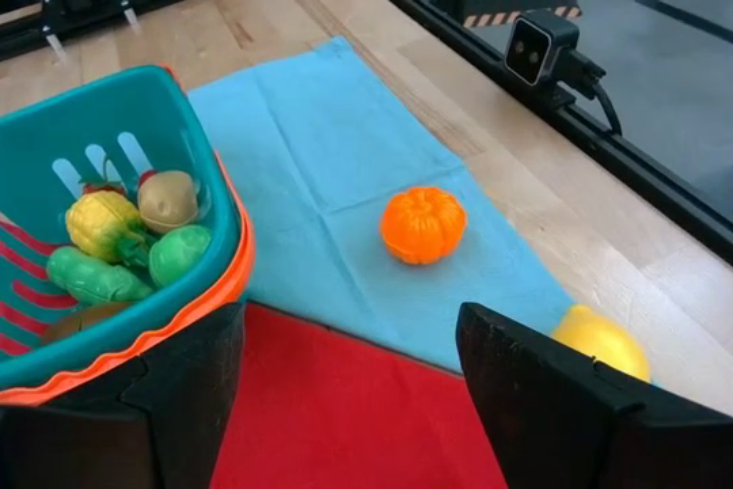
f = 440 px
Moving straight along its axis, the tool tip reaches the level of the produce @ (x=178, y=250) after 0.153m.
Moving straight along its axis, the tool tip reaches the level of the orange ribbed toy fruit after 0.156m.
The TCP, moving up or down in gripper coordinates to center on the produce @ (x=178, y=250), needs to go 0.036m down.
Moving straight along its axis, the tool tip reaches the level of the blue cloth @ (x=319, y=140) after 0.297m.
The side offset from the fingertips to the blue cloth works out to 0.006m left.
